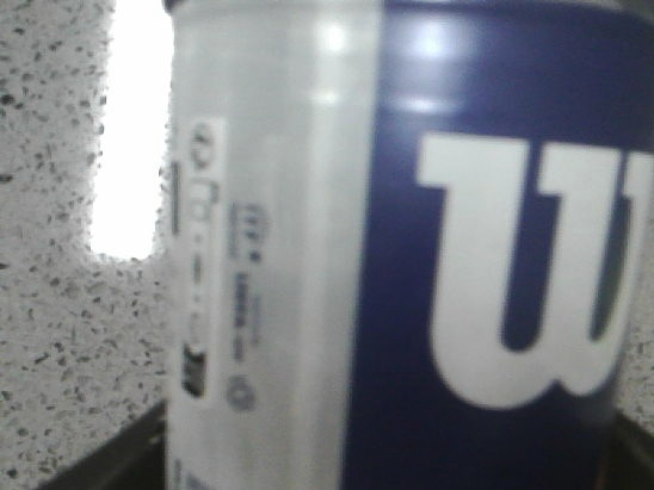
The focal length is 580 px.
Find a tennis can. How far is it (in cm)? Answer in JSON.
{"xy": [407, 297], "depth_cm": 6.6}
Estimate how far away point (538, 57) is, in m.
0.064
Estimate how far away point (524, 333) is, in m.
0.070
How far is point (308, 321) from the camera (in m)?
0.067
